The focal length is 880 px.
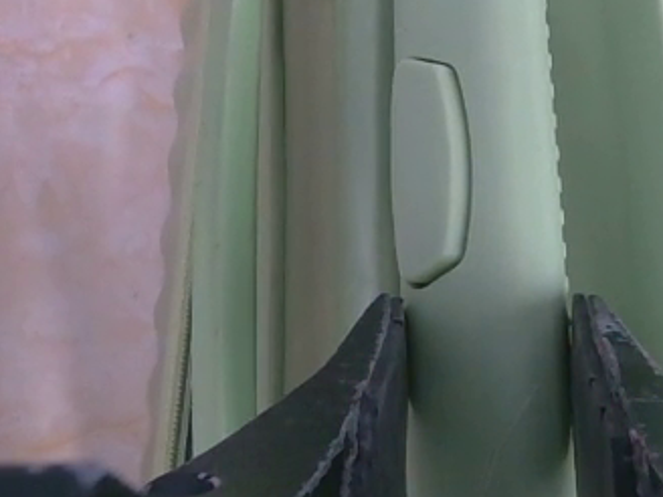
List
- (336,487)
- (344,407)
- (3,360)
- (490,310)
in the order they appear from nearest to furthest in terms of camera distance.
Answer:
(336,487)
(344,407)
(490,310)
(3,360)

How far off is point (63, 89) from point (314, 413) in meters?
0.35

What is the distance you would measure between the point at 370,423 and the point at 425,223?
5.4cm

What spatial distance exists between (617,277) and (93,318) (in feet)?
0.95

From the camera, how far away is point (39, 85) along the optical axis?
0.40 metres

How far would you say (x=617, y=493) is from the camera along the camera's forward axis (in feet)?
0.20

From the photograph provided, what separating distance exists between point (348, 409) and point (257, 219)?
0.299 feet

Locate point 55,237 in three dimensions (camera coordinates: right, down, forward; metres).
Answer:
(-0.115, -0.006, 0.400)

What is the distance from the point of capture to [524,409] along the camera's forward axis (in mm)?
130

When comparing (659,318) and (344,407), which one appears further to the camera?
(659,318)

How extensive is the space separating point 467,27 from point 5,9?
1.039 ft

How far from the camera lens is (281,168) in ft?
0.58

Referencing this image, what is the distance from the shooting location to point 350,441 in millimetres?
84

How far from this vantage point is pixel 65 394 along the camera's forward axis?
1.294 ft

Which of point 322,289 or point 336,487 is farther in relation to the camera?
point 322,289

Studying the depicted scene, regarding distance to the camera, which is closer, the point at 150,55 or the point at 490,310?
the point at 490,310

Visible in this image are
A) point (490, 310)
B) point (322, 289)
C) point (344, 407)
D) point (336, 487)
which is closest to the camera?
point (336, 487)

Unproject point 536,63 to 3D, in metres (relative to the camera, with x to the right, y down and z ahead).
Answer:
(0.034, -0.030, 0.139)

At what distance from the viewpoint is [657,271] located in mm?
146

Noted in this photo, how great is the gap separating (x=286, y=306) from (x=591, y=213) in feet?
0.20

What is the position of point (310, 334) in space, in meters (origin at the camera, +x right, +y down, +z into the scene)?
(-0.003, 0.016, 0.168)

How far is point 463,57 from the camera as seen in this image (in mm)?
139

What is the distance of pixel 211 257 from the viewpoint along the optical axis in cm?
17.6
